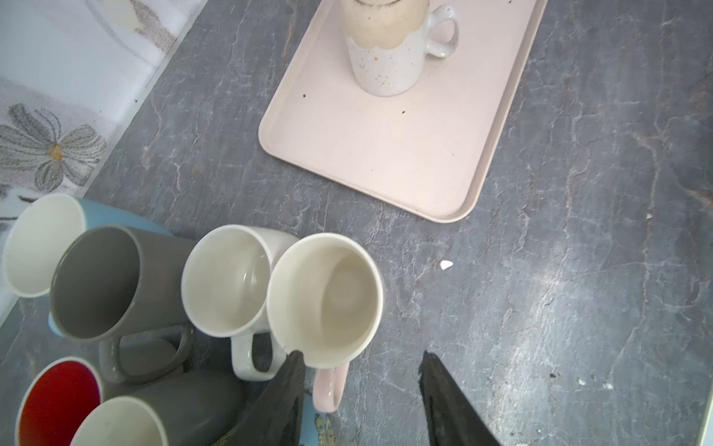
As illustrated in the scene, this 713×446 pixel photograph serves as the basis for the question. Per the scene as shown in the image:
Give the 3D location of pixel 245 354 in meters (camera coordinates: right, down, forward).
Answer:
(-0.095, 0.099, 0.197)

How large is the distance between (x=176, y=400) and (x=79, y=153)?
0.396m

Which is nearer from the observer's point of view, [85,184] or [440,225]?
[440,225]

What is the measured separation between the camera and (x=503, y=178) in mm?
267

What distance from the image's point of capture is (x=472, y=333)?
0.792 ft

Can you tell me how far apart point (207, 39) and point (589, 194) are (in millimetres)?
534

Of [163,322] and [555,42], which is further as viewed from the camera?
[555,42]

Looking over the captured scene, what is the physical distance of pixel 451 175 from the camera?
10.76 inches

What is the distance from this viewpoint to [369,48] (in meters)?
0.248

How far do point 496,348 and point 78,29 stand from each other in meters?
0.610

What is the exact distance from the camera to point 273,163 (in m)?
0.314

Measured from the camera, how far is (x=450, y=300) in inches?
9.85

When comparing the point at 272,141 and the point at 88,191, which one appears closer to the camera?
the point at 272,141

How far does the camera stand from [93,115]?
36.4 centimetres

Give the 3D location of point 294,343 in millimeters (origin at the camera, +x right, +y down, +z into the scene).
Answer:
(-48, 79, 170)

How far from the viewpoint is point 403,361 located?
24.5cm

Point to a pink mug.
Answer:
(324, 297)

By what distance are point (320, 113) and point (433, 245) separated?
203 mm
